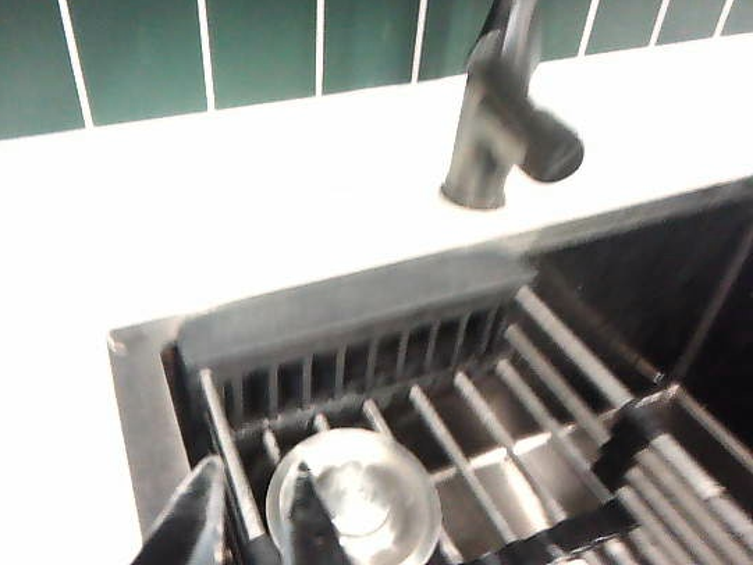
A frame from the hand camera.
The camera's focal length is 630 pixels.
The fingertips would draw even with the faucet at (504, 132) after a forward move of 287 mm.
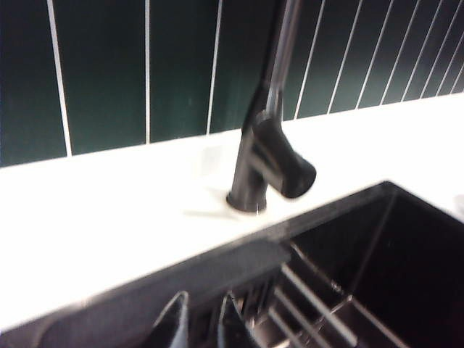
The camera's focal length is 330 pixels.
The fingertips would draw even with the faucet at (268, 159) after a forward move of 210 mm.
